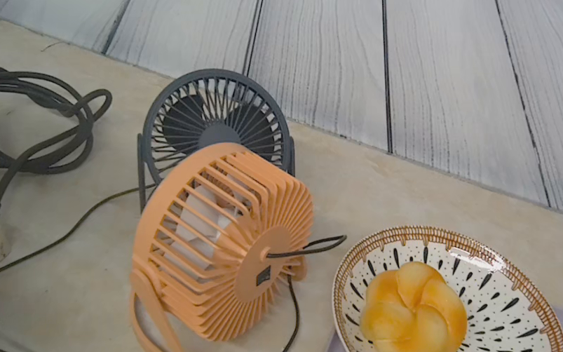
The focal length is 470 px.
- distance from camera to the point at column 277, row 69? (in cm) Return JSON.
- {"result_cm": 65.1}
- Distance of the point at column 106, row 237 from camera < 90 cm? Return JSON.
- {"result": true}
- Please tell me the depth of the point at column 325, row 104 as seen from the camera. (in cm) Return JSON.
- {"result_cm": 62.8}
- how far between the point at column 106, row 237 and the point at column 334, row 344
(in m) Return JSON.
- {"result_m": 0.223}
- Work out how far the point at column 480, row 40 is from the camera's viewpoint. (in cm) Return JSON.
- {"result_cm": 55.1}
